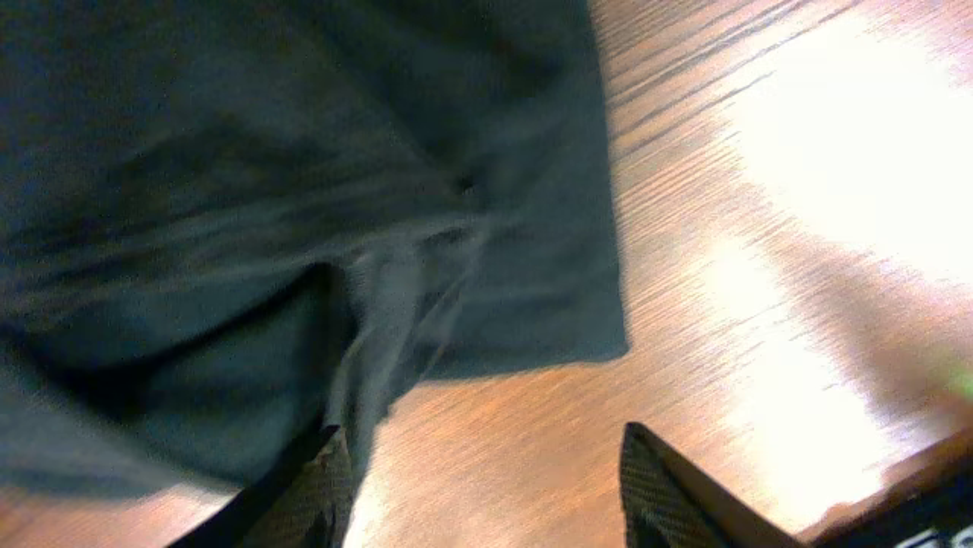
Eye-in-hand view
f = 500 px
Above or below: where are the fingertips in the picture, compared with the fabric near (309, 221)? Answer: below
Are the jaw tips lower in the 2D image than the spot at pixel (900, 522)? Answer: no
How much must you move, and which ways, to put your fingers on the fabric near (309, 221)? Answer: left 6.2 cm / up 1.3 cm / forward 9.2 cm
